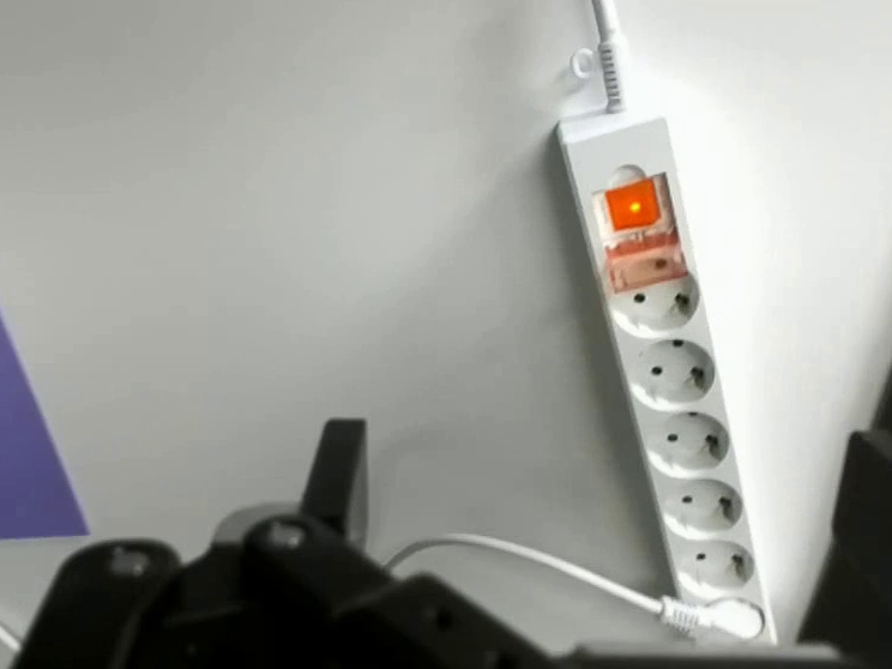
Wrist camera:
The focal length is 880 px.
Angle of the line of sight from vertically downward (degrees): 28°
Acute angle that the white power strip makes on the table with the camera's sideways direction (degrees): 72°
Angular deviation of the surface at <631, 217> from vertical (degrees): 81°
